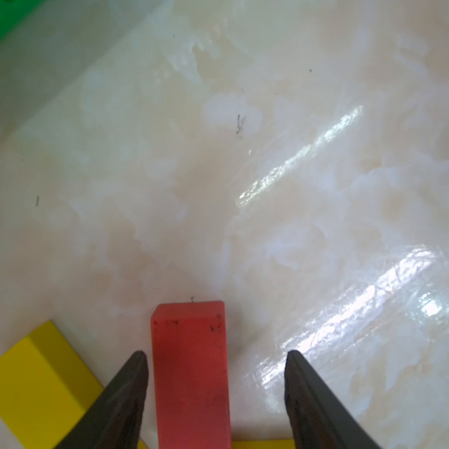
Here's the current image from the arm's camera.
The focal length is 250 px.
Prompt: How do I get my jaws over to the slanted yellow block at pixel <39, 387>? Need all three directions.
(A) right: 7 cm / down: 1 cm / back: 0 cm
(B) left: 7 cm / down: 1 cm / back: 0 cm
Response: B

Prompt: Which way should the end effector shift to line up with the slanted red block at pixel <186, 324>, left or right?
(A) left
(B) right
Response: A

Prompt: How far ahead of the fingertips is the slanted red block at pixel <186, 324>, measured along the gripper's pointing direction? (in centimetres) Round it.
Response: 1 cm

